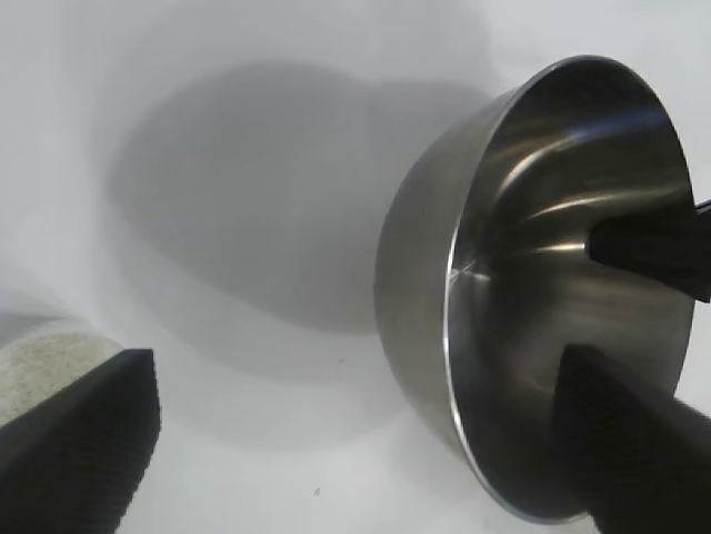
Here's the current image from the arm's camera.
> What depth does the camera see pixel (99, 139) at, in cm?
around 31 cm
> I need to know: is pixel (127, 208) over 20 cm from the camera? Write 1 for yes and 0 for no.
1
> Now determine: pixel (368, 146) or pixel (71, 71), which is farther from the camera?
pixel (368, 146)
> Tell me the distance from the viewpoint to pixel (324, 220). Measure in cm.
around 37 cm
